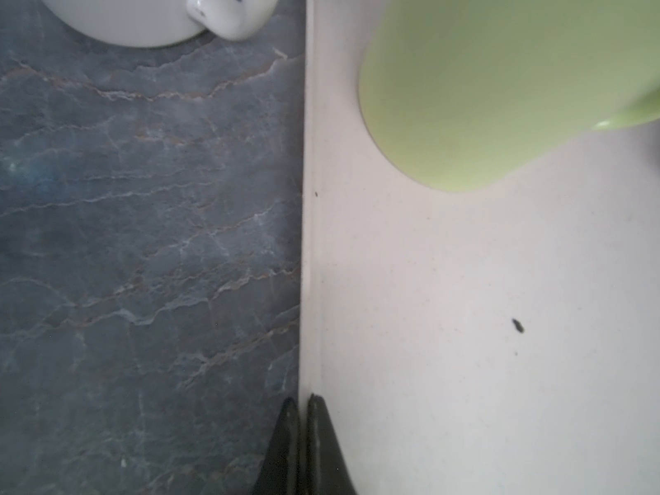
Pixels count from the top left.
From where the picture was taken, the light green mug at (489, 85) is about eight centimetres away.
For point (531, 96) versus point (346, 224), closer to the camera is point (531, 96).
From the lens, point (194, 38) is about eleven centimetres away.
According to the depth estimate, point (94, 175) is ten centimetres from the camera.
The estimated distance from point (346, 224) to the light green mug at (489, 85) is six centimetres.
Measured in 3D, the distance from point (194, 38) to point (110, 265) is ten centimetres.
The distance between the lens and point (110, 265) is nine centimetres.
